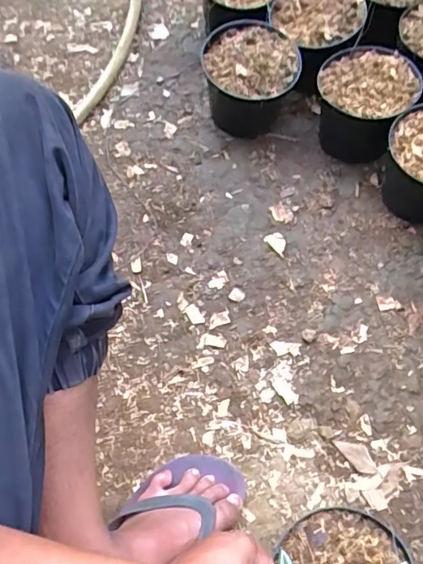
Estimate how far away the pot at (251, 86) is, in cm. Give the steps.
Endpoints: (251, 20), (251, 138)
Actual size ≈ 19.0 cm
Size in the image = 138 - 20 = 118 px
Focal length ≈ 510 px
Distance from the camera = focal length * actual size / size in the image = 510 * 19.0 / 118 = 82.1 cm
